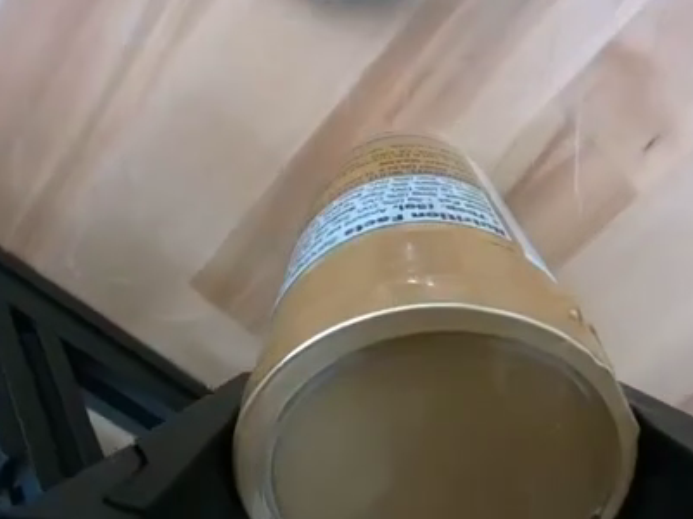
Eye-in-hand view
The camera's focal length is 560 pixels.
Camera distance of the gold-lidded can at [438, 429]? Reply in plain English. The camera's distance to the gold-lidded can at [438, 429] comes out to 0.078m.
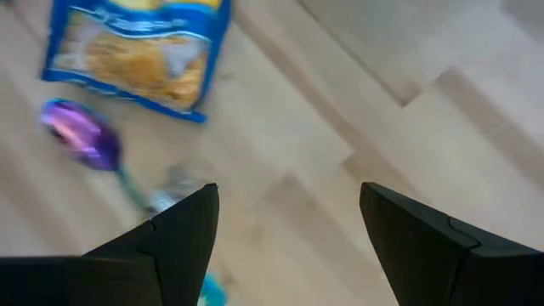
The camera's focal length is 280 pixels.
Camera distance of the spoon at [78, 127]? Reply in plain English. The camera's distance to the spoon at [78, 127] comes out to 0.208m.
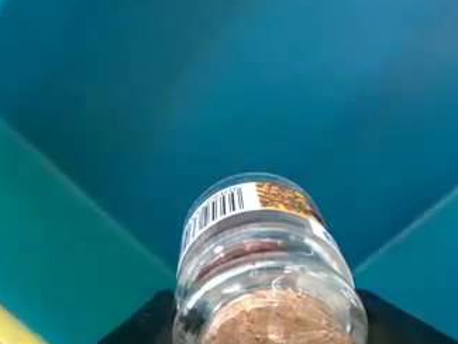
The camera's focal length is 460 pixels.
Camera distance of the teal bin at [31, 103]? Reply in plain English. The camera's distance to the teal bin at [31, 103] comes out to 0.176m.
